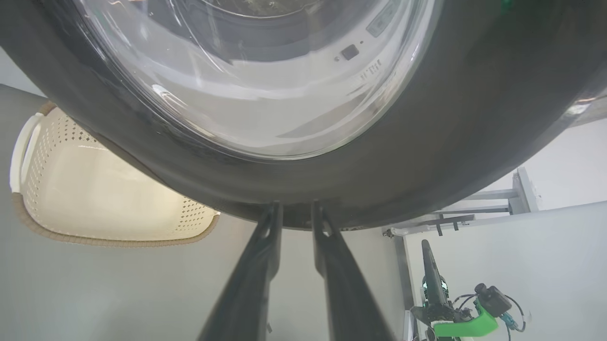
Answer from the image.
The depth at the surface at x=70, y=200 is 15.6 in.
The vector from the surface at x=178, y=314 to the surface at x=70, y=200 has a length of 11.7 in.
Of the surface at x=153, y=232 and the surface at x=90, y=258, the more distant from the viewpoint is the surface at x=153, y=232.
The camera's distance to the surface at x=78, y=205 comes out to 15.9 in.
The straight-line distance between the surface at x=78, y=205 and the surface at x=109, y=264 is 4.9 in.
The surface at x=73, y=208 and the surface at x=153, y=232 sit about 5.7 in from each other.
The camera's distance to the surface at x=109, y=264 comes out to 15.9 in.
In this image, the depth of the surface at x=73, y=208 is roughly 15.6 in.
